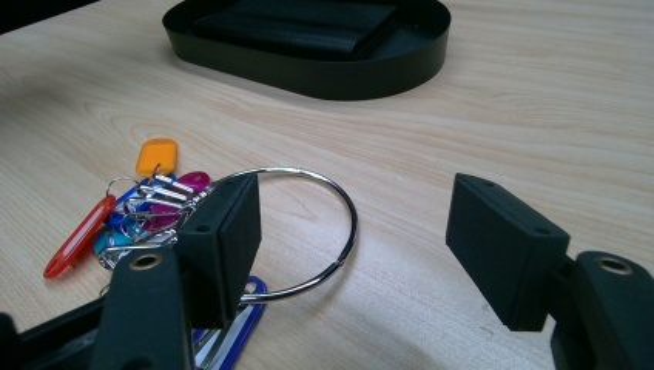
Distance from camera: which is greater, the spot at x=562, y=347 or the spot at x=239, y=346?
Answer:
My answer is the spot at x=239, y=346.
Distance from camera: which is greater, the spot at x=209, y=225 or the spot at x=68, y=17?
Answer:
My answer is the spot at x=68, y=17.
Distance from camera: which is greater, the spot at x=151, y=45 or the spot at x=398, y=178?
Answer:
My answer is the spot at x=151, y=45.
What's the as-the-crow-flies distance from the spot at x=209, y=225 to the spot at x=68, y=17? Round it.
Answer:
Best guess: 0.58m.
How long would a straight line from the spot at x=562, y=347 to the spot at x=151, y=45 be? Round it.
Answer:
~0.42m
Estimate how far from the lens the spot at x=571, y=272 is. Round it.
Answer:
I'd estimate 0.07m.
